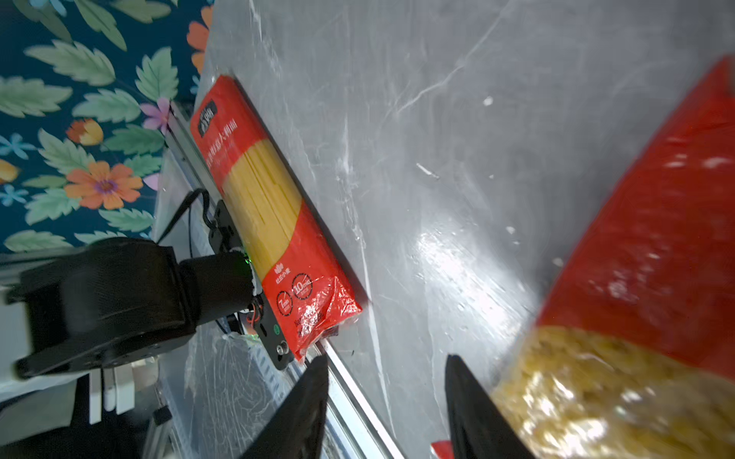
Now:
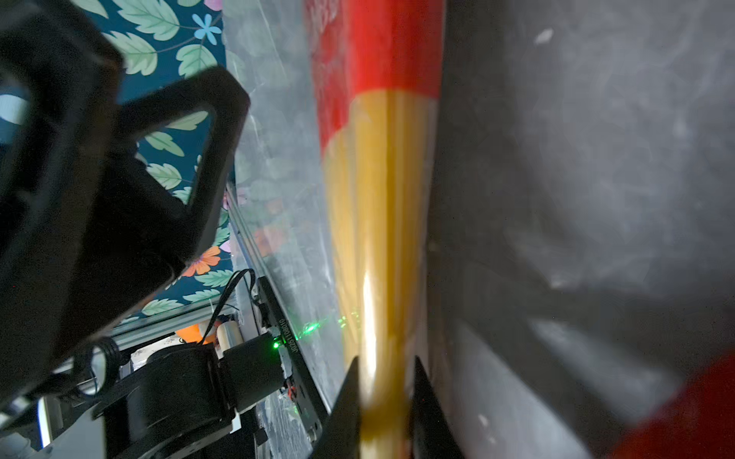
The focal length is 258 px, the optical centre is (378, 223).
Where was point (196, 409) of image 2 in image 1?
[158, 304]
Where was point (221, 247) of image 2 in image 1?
[145, 180]
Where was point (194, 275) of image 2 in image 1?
[99, 209]
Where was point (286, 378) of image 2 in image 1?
[255, 295]
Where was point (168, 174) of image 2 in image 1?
[100, 67]
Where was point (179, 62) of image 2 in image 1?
out of view
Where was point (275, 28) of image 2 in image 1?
out of view
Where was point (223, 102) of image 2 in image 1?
moved
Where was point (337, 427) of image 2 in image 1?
on the gripper
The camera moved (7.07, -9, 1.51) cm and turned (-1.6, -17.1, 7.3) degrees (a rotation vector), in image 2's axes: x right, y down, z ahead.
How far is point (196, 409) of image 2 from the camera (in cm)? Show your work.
Match in image 1: (158, 304)
Lens distortion: small, but non-square pixels can throw off triangulation
Depth ~ 24.5 cm
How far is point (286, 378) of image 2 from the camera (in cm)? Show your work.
Match in image 1: (255, 295)
Lens distortion: small, but non-square pixels can throw off triangulation
Depth ~ 31.0 cm
